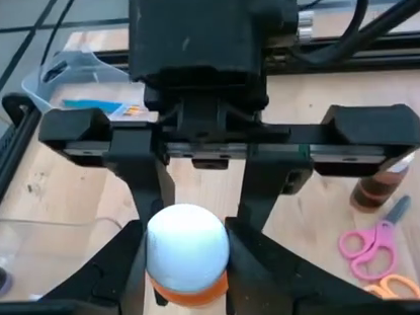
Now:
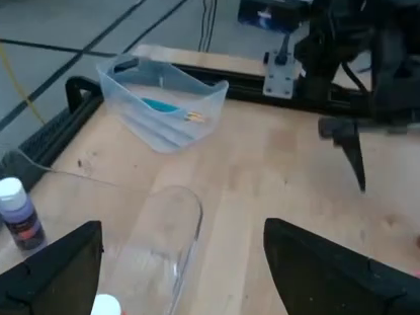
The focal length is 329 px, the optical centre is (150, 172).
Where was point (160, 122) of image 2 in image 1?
hidden
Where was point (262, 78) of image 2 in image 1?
hidden
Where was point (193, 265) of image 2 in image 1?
hidden
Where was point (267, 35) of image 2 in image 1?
out of view
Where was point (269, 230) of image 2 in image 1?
on the gripper
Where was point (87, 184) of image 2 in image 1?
[40, 209]
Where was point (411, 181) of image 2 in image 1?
hidden
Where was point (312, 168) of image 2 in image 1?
hidden
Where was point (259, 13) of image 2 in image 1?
out of view
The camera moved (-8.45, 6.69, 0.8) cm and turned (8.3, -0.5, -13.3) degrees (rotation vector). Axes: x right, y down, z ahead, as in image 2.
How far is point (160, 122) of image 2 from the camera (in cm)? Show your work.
Same point in image 1: hidden, so can't triangulate
Estimated depth ≈ 47.2 cm
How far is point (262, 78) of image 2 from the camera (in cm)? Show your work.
Same point in image 1: hidden, so can't triangulate
Estimated depth ≈ 62.6 cm
